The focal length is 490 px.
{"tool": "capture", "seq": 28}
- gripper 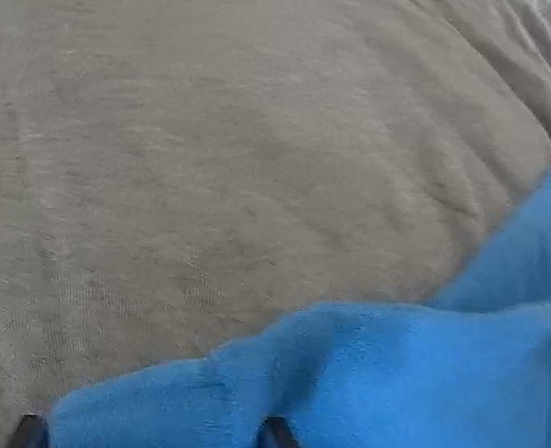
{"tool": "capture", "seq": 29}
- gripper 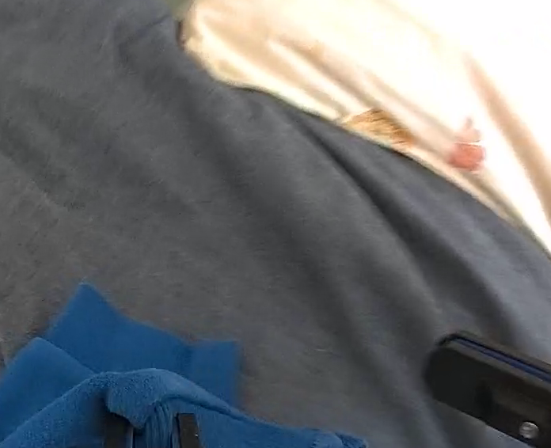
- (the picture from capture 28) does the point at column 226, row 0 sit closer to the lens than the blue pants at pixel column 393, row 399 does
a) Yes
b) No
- b
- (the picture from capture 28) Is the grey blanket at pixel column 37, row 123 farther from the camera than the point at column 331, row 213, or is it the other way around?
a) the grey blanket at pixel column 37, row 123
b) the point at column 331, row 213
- b
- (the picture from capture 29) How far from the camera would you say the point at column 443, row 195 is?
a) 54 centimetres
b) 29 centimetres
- b
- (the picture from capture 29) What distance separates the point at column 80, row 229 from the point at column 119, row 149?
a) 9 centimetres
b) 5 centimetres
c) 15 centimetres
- b
